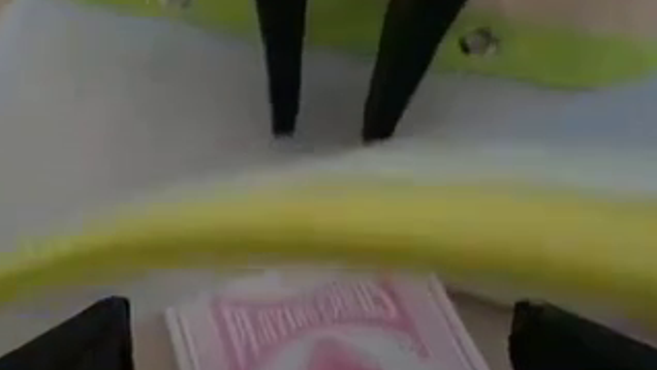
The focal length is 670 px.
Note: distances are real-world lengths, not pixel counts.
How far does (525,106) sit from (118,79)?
0.140m

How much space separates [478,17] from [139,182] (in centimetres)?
14.8

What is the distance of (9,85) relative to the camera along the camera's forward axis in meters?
0.221

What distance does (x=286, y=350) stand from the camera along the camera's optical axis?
0.563ft

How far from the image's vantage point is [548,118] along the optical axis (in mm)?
235

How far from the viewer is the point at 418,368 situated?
0.568 ft

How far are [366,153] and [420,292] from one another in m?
0.050

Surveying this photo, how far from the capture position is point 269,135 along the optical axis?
8.63 inches

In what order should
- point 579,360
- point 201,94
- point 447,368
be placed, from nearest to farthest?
1. point 579,360
2. point 447,368
3. point 201,94

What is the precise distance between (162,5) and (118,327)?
0.612ft

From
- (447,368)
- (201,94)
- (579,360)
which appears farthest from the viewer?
(201,94)

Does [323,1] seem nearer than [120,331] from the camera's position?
No

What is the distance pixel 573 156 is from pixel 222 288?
0.119m

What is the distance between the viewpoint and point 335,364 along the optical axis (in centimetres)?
17.1

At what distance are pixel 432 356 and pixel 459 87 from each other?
0.342 ft

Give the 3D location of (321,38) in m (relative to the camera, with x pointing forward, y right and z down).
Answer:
(0.253, -0.003, -0.054)

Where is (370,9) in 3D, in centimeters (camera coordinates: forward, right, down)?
(26.6, 1.6, -6.8)

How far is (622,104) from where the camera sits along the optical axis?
0.240 metres

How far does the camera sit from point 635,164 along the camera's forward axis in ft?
0.718

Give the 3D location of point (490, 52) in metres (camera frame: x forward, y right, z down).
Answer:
(0.257, 0.058, -0.048)

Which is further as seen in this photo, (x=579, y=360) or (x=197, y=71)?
(x=197, y=71)

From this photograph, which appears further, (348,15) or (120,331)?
(348,15)

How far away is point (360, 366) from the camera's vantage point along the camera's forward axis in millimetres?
171
